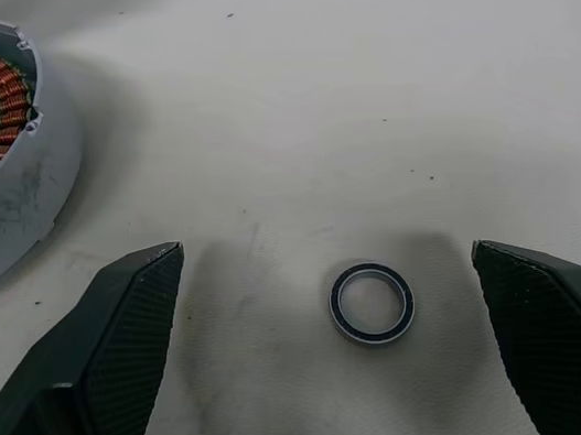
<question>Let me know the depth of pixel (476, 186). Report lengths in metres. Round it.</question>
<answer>Estimated at 0.12 m.</answer>
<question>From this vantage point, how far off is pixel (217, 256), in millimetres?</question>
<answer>Roughly 111 mm.</answer>
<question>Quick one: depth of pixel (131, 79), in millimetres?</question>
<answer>Roughly 141 mm from the viewpoint.</answer>
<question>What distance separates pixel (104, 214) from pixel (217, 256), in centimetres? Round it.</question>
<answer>I'd say 4 cm.</answer>
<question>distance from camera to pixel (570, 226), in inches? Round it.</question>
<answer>It's about 4 in away.</answer>
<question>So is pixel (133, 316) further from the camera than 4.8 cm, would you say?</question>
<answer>Yes</answer>
